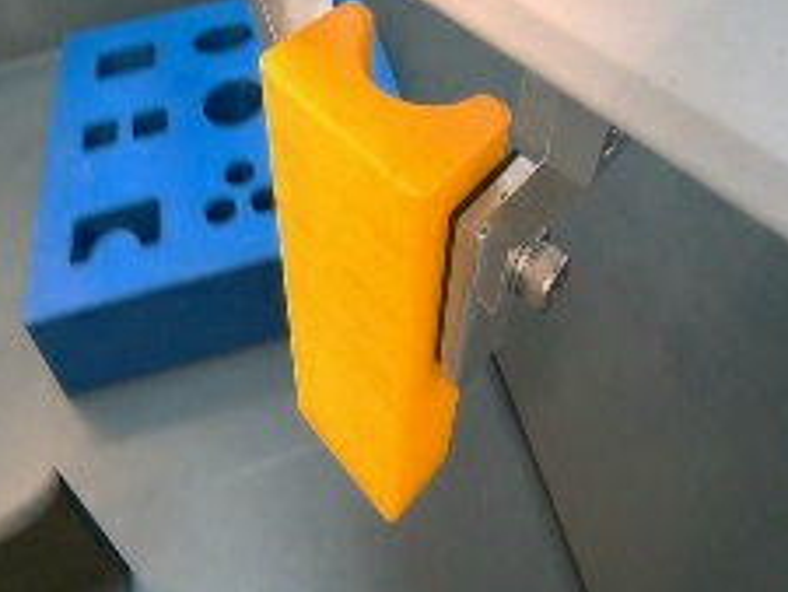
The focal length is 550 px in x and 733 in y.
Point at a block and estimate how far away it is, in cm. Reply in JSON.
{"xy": [110, 236], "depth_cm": 30.8}
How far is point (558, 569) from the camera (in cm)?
26.1
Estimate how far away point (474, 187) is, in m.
0.109
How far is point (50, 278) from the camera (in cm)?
29.5
